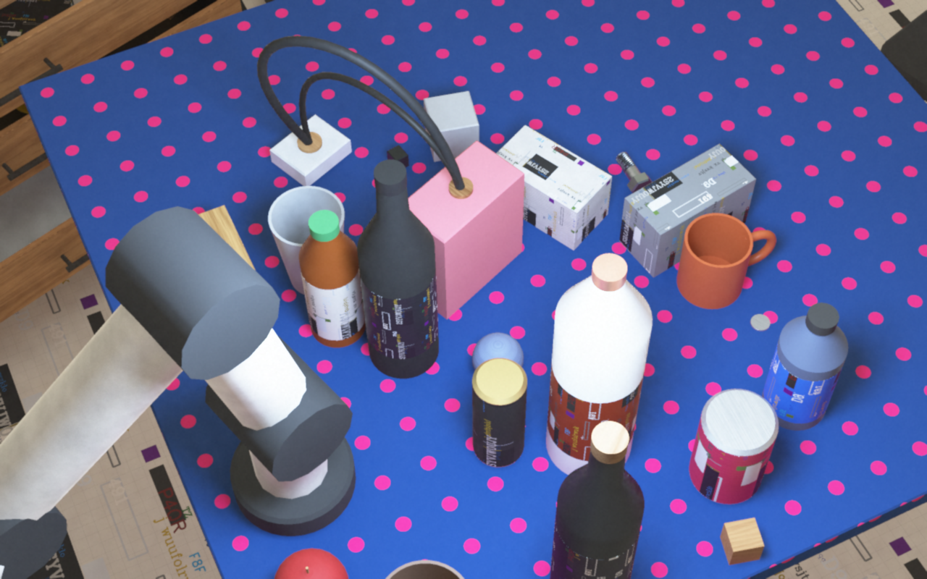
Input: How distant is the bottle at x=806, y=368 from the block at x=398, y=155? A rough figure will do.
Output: 0.6 m
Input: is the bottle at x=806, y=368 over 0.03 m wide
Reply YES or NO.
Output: YES
